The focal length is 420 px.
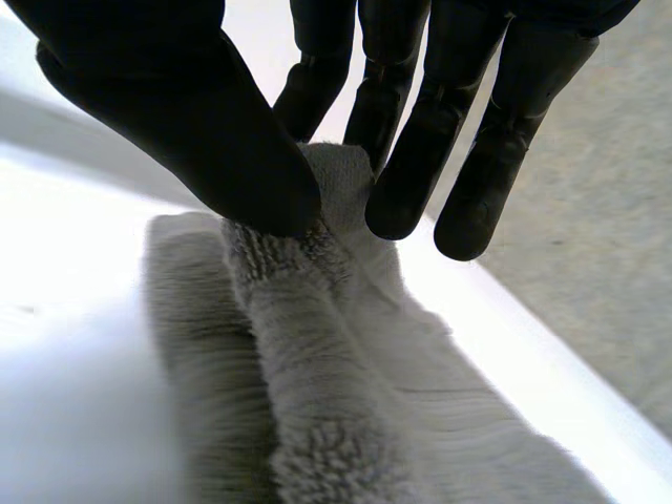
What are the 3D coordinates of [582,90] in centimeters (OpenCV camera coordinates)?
(37.3, -23.6, 61.2)

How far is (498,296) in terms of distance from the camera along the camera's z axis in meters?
0.564

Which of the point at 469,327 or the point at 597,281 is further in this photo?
the point at 597,281

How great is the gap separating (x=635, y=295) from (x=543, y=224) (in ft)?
0.504

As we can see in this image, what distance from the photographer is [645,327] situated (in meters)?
0.502

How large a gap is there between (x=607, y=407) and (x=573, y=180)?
0.319 m

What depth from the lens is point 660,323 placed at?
49.2 cm

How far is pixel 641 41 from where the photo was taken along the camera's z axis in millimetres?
568

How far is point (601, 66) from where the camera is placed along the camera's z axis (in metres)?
0.600

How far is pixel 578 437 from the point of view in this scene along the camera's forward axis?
328 millimetres

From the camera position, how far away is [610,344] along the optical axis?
52.4 centimetres

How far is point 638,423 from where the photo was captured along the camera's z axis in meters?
0.455

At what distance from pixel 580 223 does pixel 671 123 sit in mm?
160

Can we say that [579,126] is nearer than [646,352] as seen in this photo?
No

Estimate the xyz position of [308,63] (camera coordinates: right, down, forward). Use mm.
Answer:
(-9, -67, 149)

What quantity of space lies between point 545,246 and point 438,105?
1.816 ft

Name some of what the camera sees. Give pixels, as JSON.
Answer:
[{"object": "towel", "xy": [347, 398]}]
